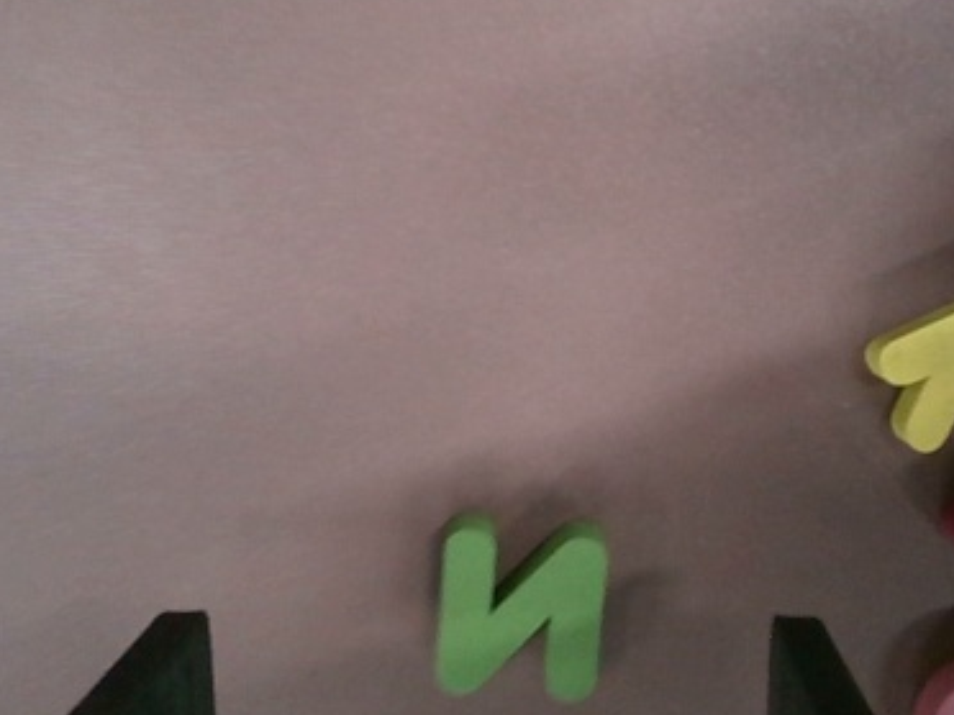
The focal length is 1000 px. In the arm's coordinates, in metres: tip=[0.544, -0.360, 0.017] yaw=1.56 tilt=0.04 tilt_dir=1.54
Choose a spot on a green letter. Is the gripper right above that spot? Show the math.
Green letter: at (552, 595)
Going straight down, the gripper lands at: (492, 634)
Offset right in the image: about 0.011 m
Offset up in the image: about 0.007 m
Image right, in the arm's axes = (cos(yaw), sin(yaw)) = (cos(1.56), sin(1.56)) = (0.011, 1.000)
Image up, in the arm's axes = (-sin(yaw), cos(yaw)) = (-1.000, 0.011)
Move = offset right * image right + offset up * image up = 0.011 * (0.011, 1.000) + 0.007 * (-1.000, 0.011) = (-0.007, 0.011) m
New position = tip + move = (0.544, -0.360) + (-0.007, 0.011) = (0.537, -0.349) m
Length of the move = sqrt((-0.007)^2 + 0.011^2) = 0.013 m
Lined up (within 0.02 m)? 0.013 < 0.02, so yes
